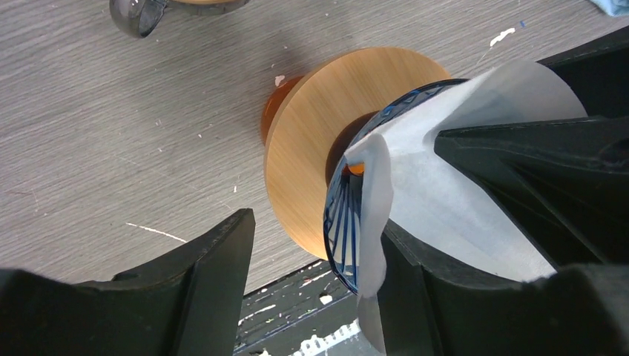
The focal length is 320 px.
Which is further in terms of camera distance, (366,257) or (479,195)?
(479,195)

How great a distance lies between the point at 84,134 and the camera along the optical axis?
0.812 ft

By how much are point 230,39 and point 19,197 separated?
0.680 ft

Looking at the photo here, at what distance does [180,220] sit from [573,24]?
456 mm

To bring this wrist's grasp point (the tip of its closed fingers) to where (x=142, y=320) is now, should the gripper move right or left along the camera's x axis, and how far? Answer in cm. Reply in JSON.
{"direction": "left", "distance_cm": 2.7}

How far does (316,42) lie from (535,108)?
0.656ft

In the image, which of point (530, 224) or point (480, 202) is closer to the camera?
point (530, 224)

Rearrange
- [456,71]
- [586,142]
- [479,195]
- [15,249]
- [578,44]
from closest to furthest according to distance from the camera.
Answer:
[586,142] → [479,195] → [15,249] → [456,71] → [578,44]

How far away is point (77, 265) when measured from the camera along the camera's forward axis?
0.920ft

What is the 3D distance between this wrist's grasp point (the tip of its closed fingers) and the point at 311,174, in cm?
2.3

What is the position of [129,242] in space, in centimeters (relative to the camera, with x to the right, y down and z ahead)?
(-16.6, 5.7, 28.7)

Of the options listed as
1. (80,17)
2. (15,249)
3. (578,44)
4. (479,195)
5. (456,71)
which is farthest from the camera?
(578,44)

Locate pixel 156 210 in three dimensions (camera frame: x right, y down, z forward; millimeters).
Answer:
(-140, 27, 284)

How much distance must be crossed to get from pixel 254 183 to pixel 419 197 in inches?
7.42

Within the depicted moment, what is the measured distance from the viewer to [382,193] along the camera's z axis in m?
0.096

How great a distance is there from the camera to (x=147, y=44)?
0.786 ft

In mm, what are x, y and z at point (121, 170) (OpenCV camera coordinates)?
(-160, -8, 264)

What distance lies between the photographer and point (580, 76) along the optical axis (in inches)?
4.57

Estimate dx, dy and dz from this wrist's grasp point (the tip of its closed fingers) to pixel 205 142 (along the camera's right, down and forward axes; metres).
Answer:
(-0.091, -0.051, 0.127)

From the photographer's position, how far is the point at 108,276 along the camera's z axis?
292 mm

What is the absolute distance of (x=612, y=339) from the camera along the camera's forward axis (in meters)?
0.032

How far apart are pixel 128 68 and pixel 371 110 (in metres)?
0.195

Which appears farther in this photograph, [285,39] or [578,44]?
[578,44]

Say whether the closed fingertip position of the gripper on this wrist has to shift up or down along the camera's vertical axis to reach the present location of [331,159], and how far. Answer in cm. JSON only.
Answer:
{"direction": "up", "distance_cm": 2.8}

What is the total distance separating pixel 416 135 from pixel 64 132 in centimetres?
25.9

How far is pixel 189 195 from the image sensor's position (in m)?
0.288

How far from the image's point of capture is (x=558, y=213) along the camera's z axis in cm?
10.6
